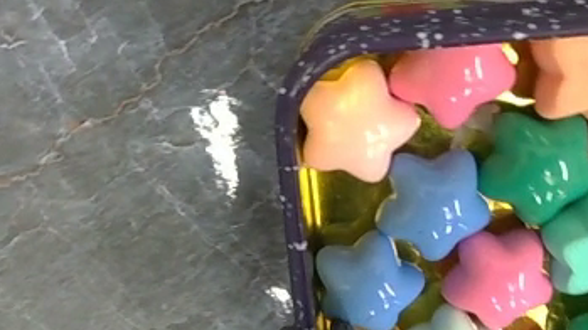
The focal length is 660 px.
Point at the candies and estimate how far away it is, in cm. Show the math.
Position in the image: (518, 275)
Edges: (450, 303), (543, 249)
Apparent span = sqrt((543 - 450)^2 + (303 - 249)^2) = 108 px
Actual span: about 2.3 cm
Distance from the camera = focal length * actual span / apparent span = 660 * 2.3 / 108 = 14.1 cm
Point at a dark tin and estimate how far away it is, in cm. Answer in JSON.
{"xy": [531, 14], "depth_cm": 10.0}
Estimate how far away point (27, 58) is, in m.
0.139
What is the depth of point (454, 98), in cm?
12.1
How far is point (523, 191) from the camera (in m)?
0.130
